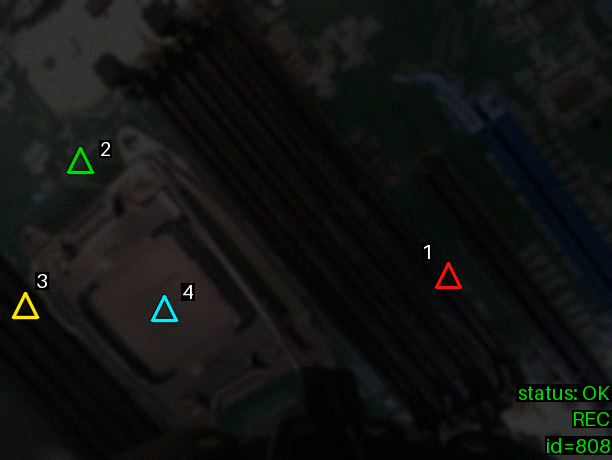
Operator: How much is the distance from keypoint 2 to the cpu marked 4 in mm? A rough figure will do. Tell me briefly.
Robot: It's about 56 mm.
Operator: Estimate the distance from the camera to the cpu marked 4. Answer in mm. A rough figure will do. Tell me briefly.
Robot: It's about 191 mm away.
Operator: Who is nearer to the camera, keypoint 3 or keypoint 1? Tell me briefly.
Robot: Keypoint 1, by the look of it.
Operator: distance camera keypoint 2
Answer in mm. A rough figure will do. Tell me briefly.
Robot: 187 mm from the camera.
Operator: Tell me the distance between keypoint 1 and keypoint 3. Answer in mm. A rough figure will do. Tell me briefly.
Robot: roughly 151 mm
